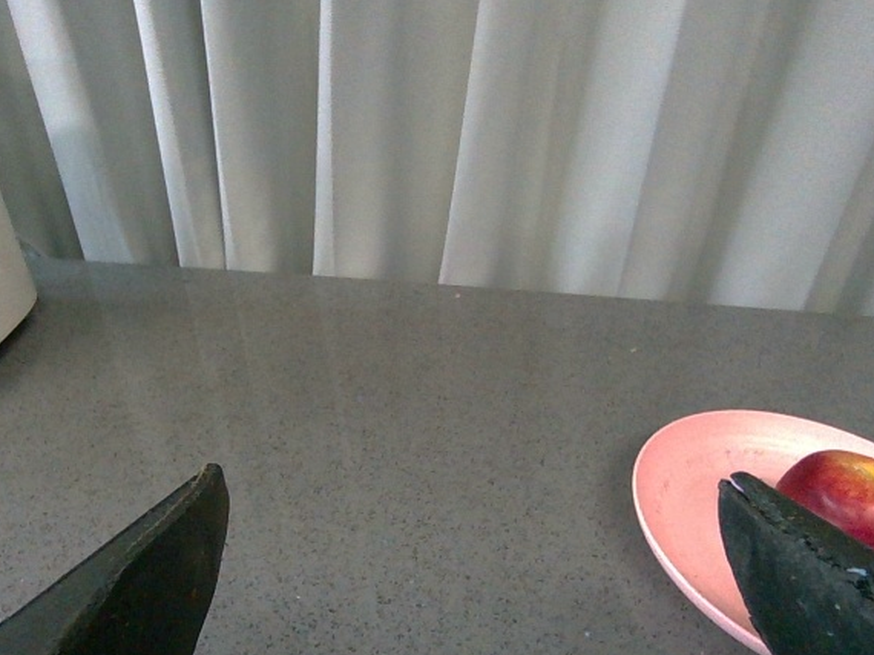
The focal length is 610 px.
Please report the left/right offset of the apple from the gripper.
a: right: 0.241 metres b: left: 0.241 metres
a
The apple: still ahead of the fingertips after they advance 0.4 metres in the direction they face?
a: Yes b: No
b
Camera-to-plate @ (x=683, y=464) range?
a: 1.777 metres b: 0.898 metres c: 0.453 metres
c
